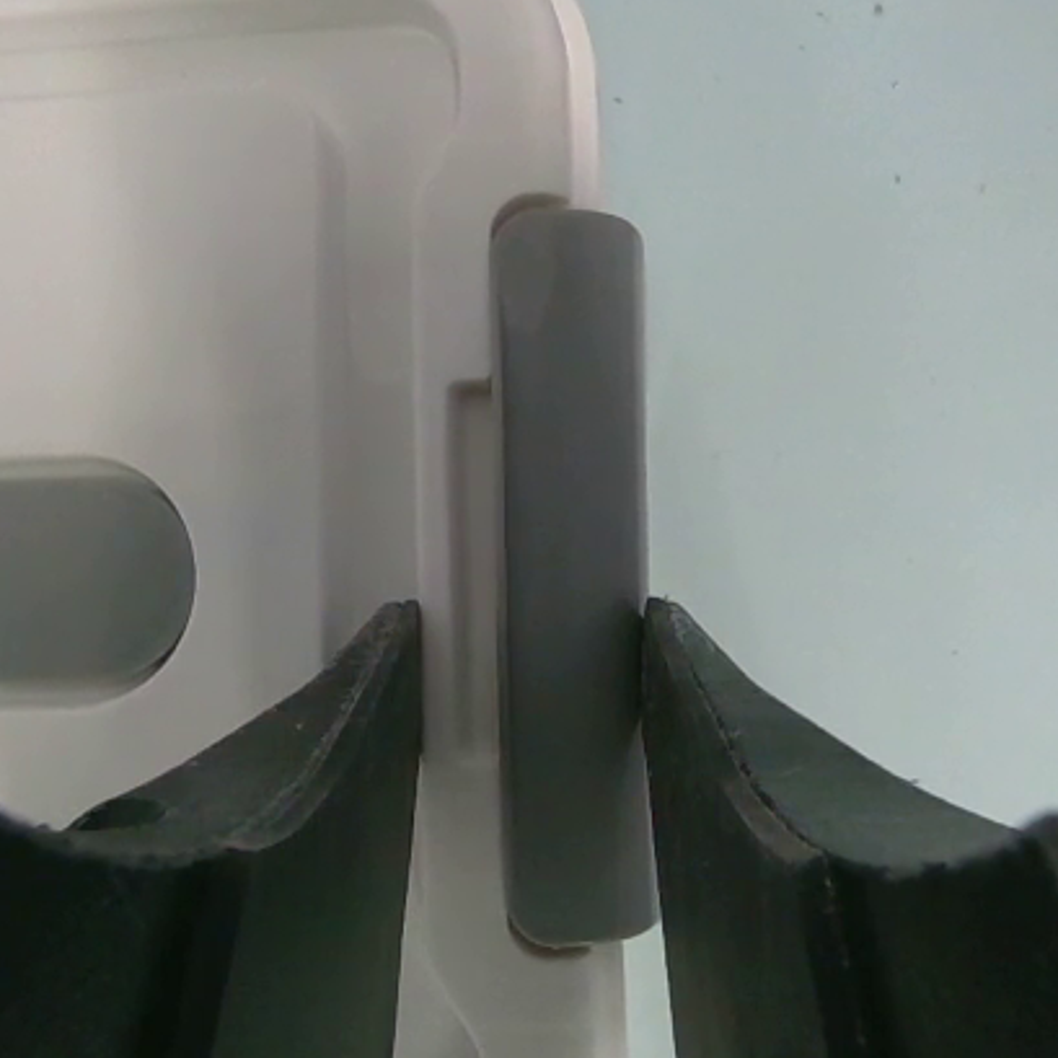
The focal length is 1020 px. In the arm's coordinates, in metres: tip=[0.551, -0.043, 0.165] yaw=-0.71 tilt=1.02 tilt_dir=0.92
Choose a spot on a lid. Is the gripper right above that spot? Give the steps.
Lid: pixel (94, 221)
Going straight down, the gripper lands at: (531, 628)
Gap right in the image ≈ -0.072 m
Gap up in the image ≈ 0.066 m
Image right, in the arm's axes = (cos(yaw), sin(yaw)) = (cos(-0.71), sin(-0.71)) = (0.758, -0.652)
Image up, in the arm's axes = (-sin(yaw), cos(yaw)) = (0.652, 0.758)
Move = gap right * image right + gap up * image up = -0.072 * (0.758, -0.652) + 0.066 * (0.652, 0.758) = (-0.012, 0.097) m
Target = tip + move = (0.551, -0.043) + (-0.012, 0.097) = (0.539, 0.054) m
Distance to move = sqrt((-0.012)^2 + 0.097^2) = 0.098 m
Lined up (within 0.02 m)? 0.098 >= 0.02, so no
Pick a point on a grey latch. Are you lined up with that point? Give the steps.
Grey latch: pixel (565, 262)
Going straight down, the gripper lands at: (531, 628)
Gap right in the image ≈ 0.006 m
Gap up in the image ≈ 0.055 m
Image right, in the arm's axes = (cos(yaw), sin(yaw)) = (cos(-0.71), sin(-0.71)) = (0.758, -0.652)
Image up, in the arm's axes = (-sin(yaw), cos(yaw)) = (0.652, 0.758)
Move = gap right * image right + gap up * image up = 0.006 * (0.758, -0.652) + 0.055 * (0.652, 0.758) = (0.040, 0.038) m
Target = tip + move = (0.551, -0.043) + (0.040, 0.038) = (0.591, -0.005) m
Distance to move = sqrt(0.040^2 + 0.038^2) = 0.055 m
Lined up (within 0.02 m)? 0.055 >= 0.02, so no
